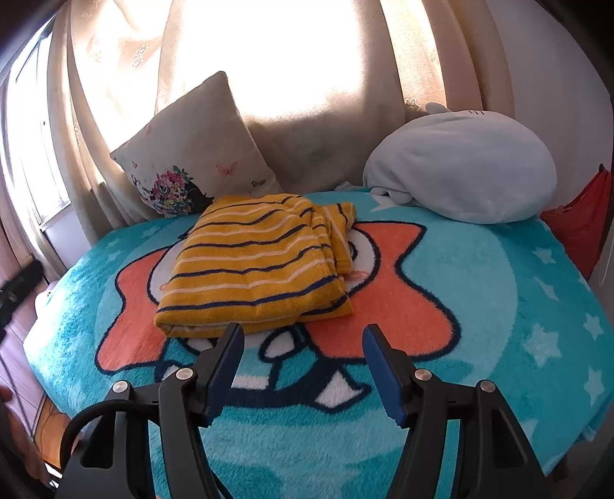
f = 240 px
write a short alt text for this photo striped folded fabric on a bed with a cartoon-patterned blanket, seen from behind two black gripper fingers.
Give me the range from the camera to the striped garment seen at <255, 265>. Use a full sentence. The striped garment seen at <255, 265> has a depth from the camera of 24.6 centimetres.
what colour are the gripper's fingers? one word black
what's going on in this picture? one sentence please a gripper is held over a bed with a turquoise patterned blanket, where a folded striped cloth item lies near a couple of pillows in front of curtains.
